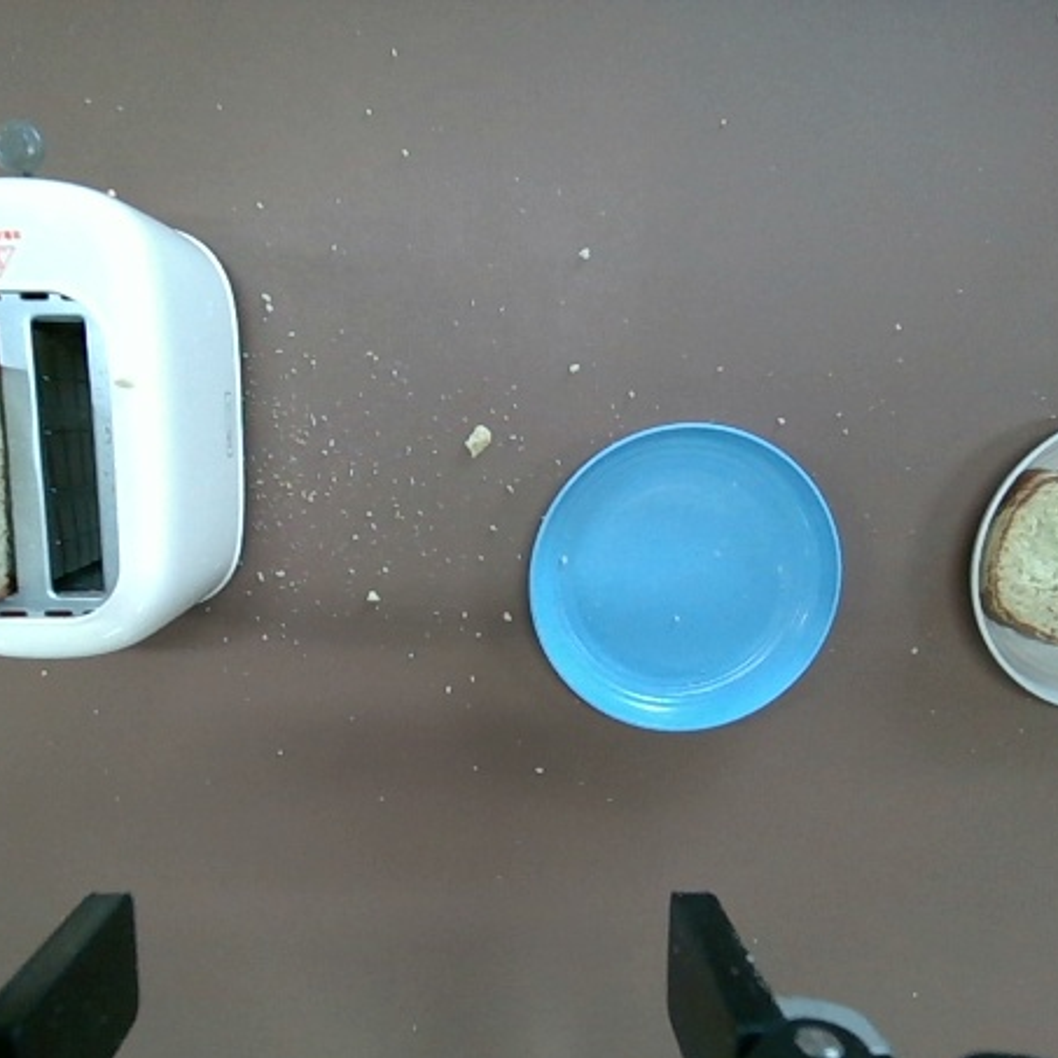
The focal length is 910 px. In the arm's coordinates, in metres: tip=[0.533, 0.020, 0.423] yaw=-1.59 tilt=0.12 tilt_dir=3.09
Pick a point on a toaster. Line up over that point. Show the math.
Toaster: pixel (99, 304)
Spot straight below the gripper: (450, 529)
Error right in the image ≈ -0.153 m
Error up in the image ≈ 0.131 m
Image right, in the arm's axes = (cos(yaw), sin(yaw)) = (cos(-1.59), sin(-1.59)) = (-0.019, -1.000)
Image up, in the arm's axes = (-sin(yaw), cos(yaw)) = (1.000, -0.019)
Move = error right * image right + error up * image up = -0.153 * (-0.019, -1.000) + 0.131 * (1.000, -0.019) = (0.134, 0.151) m
Target = tip + move = (0.533, 0.020) + (0.134, 0.151) = (0.667, 0.171) m
Distance to move = sqrt(0.134^2 + 0.151^2) = 0.202 m
Lined up before moving (within 0.02 m)? 0.202 >= 0.02, so no
